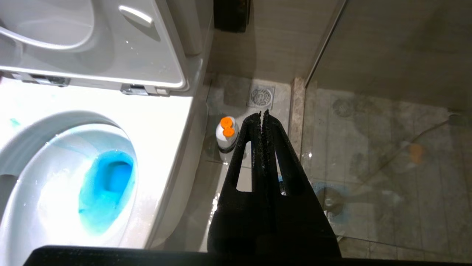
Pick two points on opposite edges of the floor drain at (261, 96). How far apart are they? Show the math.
Real size ≈ 10.0 cm
Endpoints: (249, 95), (273, 98)
Size in the image = √((273 − 249)² + (98 − 95)²) = 24 px
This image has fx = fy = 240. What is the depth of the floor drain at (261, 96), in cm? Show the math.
Distance = focal length × real size / size in the image = 240 × 10.0 / 24 = 100.0 cm
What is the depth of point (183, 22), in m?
0.390
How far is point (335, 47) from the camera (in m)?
0.721
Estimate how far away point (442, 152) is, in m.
0.858
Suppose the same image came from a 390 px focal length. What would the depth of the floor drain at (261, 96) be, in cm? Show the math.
Distance = focal length × real size / size in the image = 390 × 10.0 / 24 = 162.5 cm
